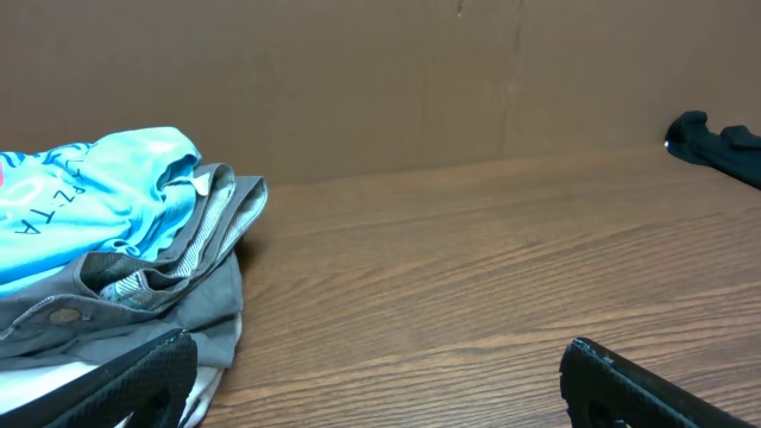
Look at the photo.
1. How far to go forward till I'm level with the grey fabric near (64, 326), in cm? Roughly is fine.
about 11 centimetres
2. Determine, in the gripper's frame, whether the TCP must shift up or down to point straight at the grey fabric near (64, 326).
down
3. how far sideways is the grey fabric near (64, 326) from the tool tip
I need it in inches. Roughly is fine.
left 8 inches
